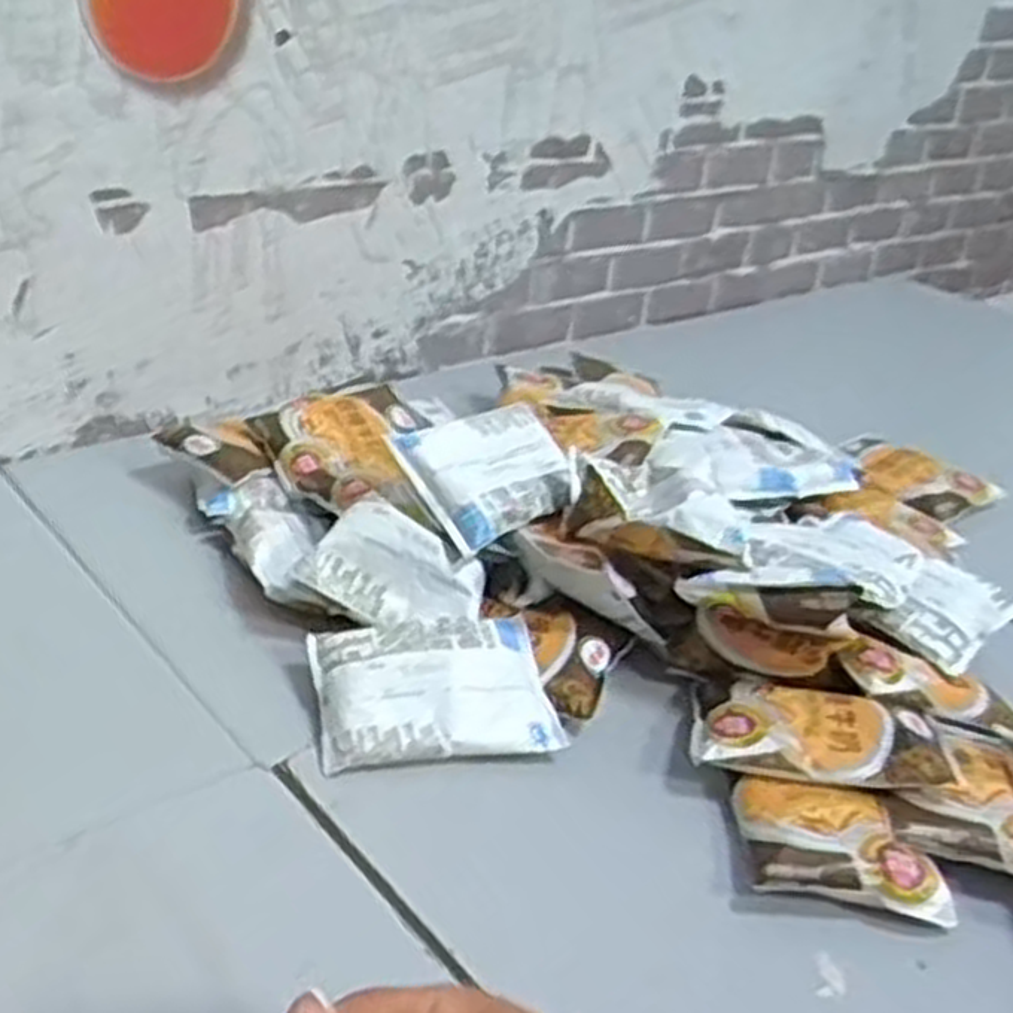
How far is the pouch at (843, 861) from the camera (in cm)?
57.9
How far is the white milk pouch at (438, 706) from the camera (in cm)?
66.0
